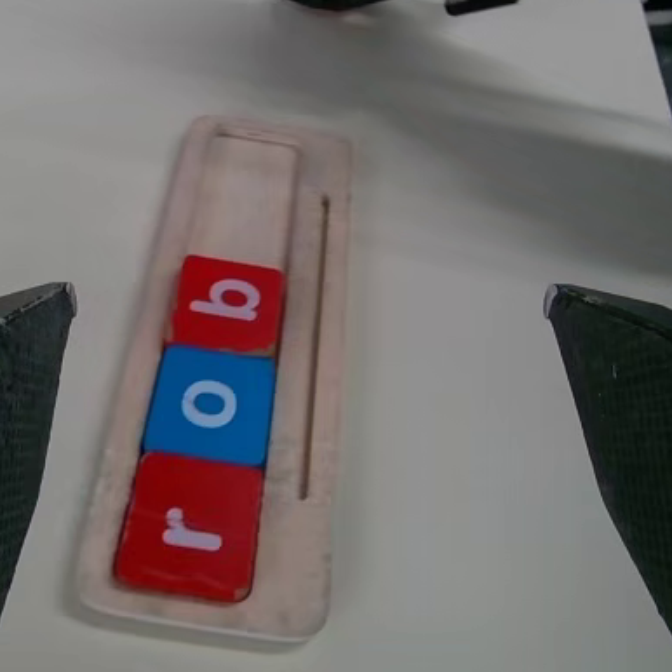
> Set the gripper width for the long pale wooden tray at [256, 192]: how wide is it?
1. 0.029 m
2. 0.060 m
2
